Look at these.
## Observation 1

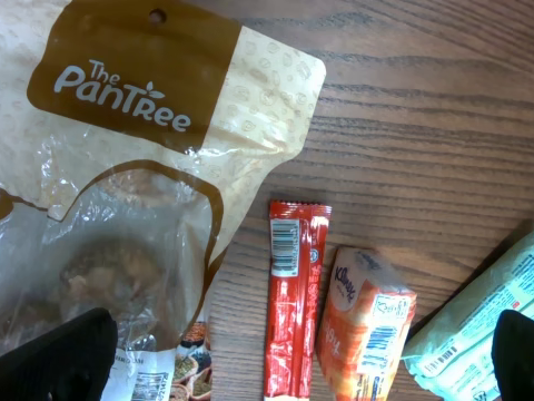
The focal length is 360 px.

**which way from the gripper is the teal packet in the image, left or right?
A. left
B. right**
B.

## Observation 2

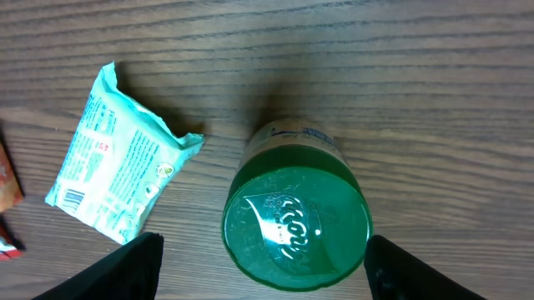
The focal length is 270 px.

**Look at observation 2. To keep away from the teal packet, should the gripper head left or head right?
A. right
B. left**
A.

